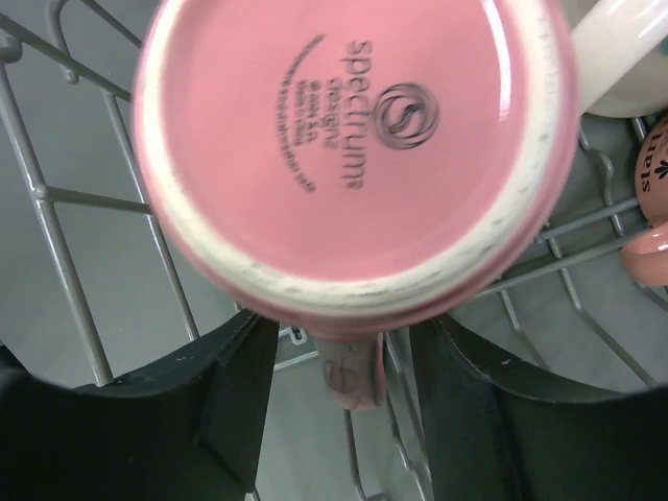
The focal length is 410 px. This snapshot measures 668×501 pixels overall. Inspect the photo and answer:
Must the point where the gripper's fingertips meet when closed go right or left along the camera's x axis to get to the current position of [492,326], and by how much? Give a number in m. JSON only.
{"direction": "right", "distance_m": 0.071}

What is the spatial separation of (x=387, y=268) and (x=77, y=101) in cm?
22.4

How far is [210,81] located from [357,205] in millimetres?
37

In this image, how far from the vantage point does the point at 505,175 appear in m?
0.071

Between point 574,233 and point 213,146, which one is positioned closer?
point 213,146

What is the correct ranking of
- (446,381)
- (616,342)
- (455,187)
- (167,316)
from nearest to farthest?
(455,187) → (446,381) → (616,342) → (167,316)

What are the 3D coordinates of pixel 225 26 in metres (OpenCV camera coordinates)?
(-0.021, -0.042, 0.076)

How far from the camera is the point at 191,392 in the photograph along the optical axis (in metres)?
0.068

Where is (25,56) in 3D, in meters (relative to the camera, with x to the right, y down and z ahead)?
(-0.171, -0.106, 0.220)

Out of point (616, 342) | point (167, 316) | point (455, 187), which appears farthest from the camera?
point (167, 316)

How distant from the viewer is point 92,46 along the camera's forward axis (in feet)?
0.704

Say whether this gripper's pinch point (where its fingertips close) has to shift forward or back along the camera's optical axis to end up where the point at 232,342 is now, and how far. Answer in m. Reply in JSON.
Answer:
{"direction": "back", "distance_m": 0.052}

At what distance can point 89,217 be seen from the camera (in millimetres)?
217

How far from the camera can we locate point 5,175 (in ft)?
0.730

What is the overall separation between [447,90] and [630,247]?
12.2cm

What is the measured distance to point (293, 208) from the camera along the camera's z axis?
7.5cm

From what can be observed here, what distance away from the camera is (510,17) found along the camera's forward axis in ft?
0.232

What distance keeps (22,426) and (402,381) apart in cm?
17.6

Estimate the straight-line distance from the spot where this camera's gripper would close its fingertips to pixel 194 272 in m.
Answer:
0.097

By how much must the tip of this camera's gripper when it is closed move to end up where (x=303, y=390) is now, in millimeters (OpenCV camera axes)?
(-19, 50, 54)

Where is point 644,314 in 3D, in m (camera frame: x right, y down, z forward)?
(0.139, 0.029, 0.183)

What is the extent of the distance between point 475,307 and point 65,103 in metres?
0.238

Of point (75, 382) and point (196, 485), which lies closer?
point (196, 485)

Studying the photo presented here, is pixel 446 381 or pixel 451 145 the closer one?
pixel 451 145

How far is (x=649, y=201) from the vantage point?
0.160 metres

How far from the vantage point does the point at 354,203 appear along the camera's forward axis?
0.074m

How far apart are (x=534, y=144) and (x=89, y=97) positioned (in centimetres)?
23.1
